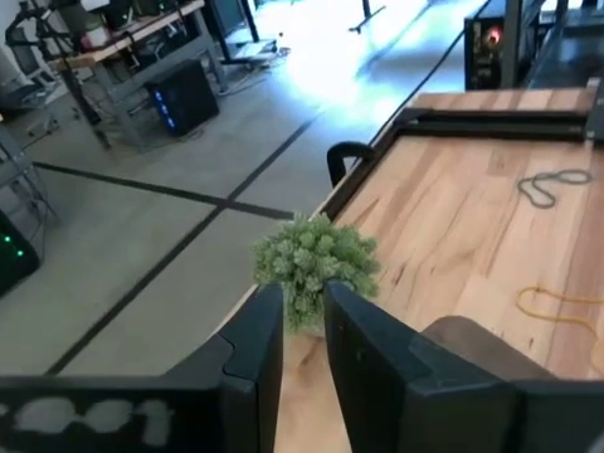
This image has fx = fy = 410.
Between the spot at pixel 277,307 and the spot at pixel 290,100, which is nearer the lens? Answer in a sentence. Looking at the spot at pixel 290,100 and the spot at pixel 277,307, what sits nearer the lens is the spot at pixel 277,307.
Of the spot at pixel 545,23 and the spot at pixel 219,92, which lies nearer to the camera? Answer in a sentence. Comparing the spot at pixel 545,23 and the spot at pixel 219,92, the smaller distance from the camera belongs to the spot at pixel 545,23.
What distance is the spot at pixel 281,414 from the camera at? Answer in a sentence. The distance between the lens and the spot at pixel 281,414 is 1.5 ft.
